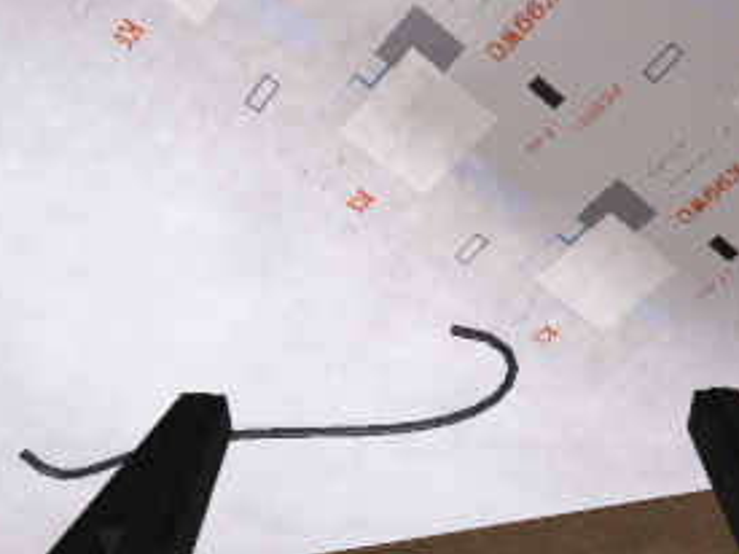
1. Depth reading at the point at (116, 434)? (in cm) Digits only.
41.4
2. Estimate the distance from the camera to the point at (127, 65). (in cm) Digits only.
29.7
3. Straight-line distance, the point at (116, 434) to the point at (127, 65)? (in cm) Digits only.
20.7
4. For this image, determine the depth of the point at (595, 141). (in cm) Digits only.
29.8
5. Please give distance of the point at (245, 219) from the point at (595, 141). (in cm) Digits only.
15.6
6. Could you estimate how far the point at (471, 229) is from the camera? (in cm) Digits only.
32.6
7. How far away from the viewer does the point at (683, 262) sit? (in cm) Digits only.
32.7
